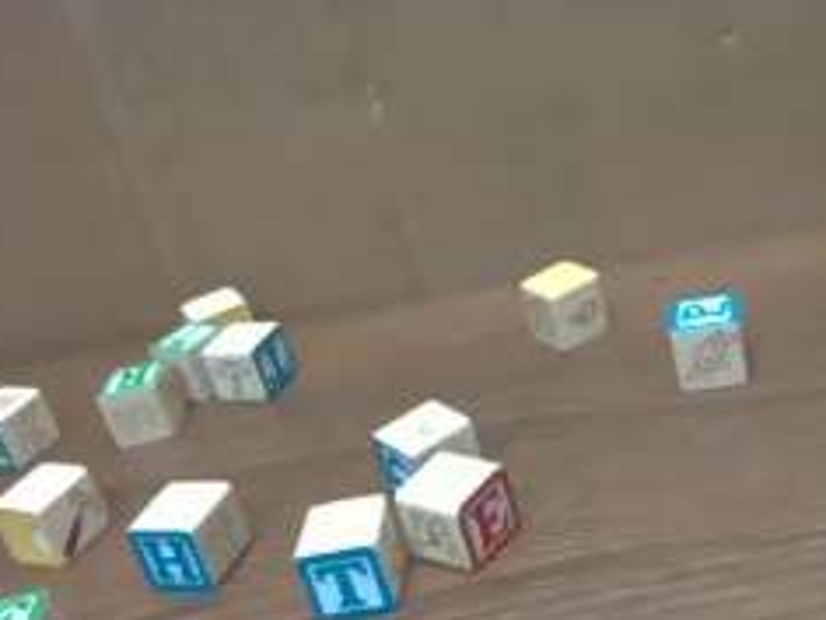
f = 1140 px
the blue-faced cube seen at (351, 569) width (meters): 0.037
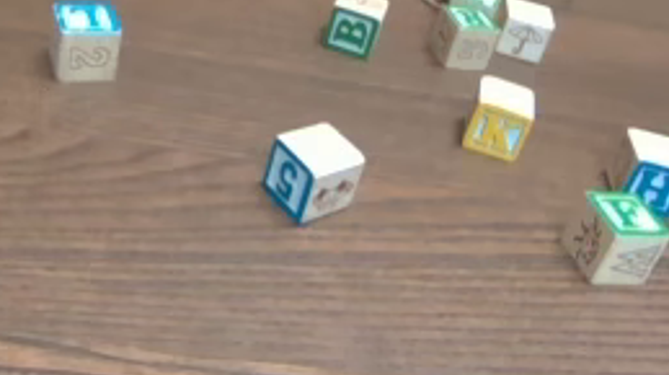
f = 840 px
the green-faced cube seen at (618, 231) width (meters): 0.039
